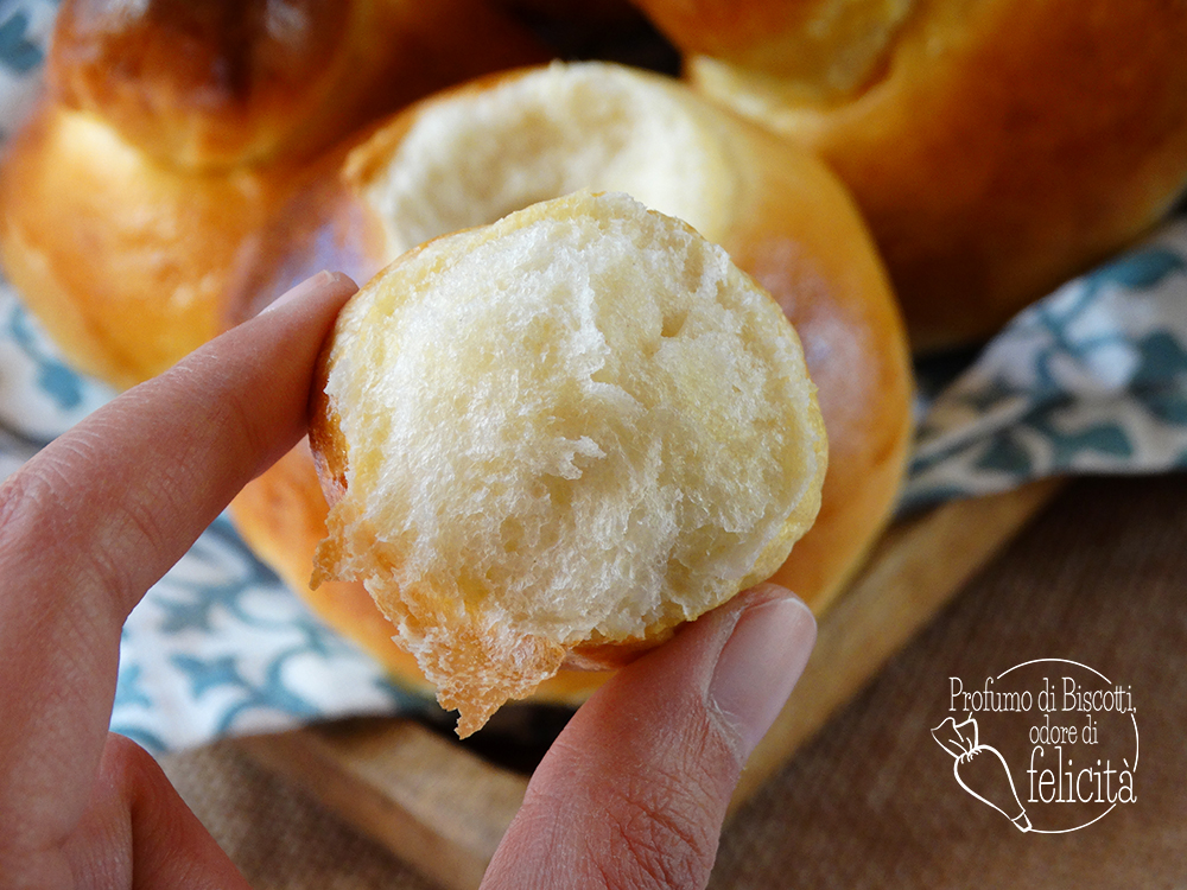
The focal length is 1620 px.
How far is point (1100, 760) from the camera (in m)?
0.214
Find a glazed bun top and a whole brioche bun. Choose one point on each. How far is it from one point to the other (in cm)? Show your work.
Glazed bun top: pixel (559, 439), depth ≈ 14.1 cm
Whole brioche bun: pixel (670, 177), depth ≈ 19.9 cm
Difference across the image ≈ 3.5 cm
Depth difference = 19.9 - 14.1 = 5.8 cm
Distance = √(difference across the image² + depth difference²) = √(3.5² + 5.8²) = 6.8 cm
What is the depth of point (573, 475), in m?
0.142
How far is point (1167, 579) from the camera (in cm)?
23.5
